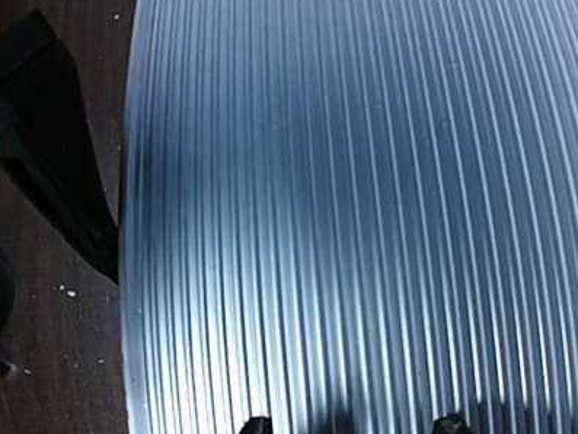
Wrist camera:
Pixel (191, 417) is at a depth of 11.3 centimetres.
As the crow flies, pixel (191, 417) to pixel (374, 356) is 4.8 centimetres.
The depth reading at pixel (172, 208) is 12.4 centimetres.
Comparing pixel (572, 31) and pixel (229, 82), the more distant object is pixel (229, 82).
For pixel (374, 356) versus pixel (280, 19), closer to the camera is pixel (374, 356).
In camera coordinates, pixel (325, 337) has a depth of 10.5 centimetres.
